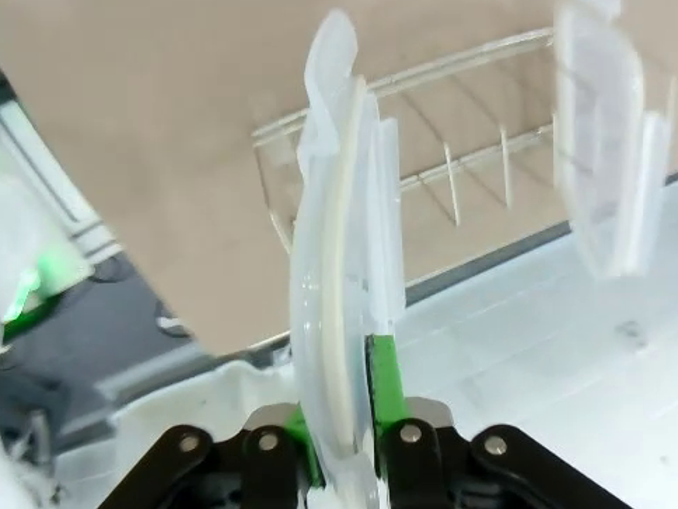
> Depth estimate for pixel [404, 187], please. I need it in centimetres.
41.5
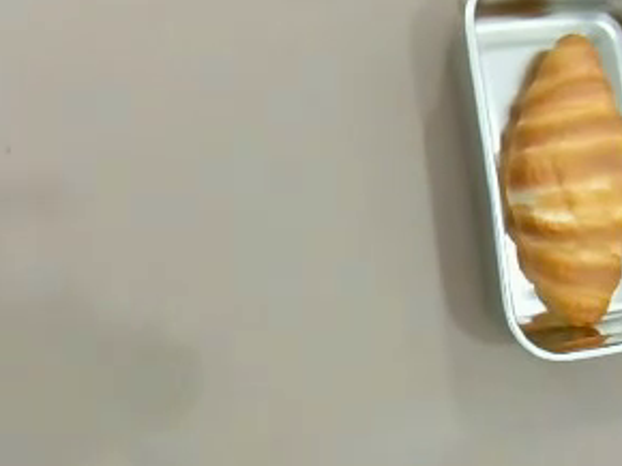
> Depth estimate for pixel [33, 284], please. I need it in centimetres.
38.3
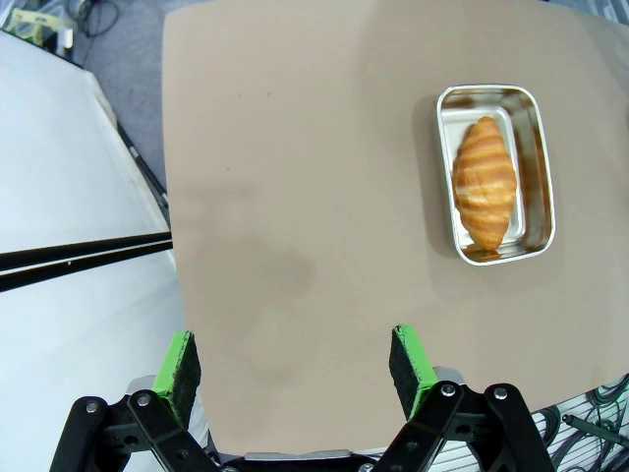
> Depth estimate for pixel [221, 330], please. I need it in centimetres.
41.4
